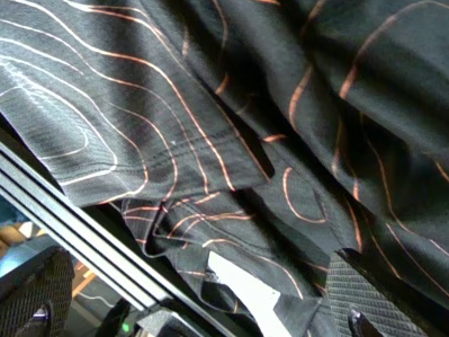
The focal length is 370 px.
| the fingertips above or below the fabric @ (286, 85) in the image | below |
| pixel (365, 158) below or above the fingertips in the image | above |
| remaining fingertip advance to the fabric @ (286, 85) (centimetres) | 1.2 |
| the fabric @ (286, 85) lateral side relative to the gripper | right |
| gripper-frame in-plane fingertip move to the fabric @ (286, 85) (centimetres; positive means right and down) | 2.1, -4.5 |
